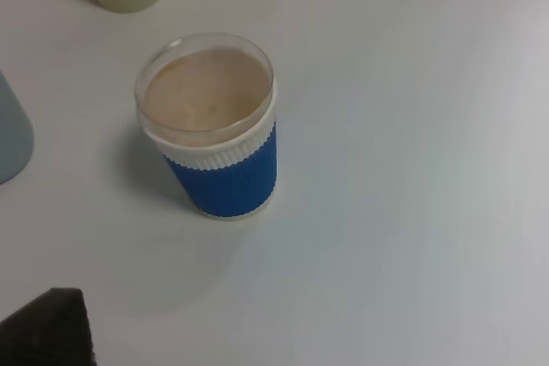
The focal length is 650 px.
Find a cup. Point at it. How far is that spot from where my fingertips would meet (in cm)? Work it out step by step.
Where the fingertips would meet: at (370, 350), depth: about 12.0 cm
Cup: at (225, 166), depth: about 34.5 cm
Ahead = object depth - fingertip depth = 34.5 - 12.0 = 22.5 cm
Right of the fingertips: about -6.8 cm
Down from the fingertips: about -3.9 cm
Straight-line distance = sqrt(ahead^2 + right^2 + down^2) = sqrt(22.5^2 + (-6.8)^2 + (-3.9)^2) = 23.8 cm
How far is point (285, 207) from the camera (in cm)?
40.5
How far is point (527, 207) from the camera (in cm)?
40.2
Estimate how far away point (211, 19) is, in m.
0.516
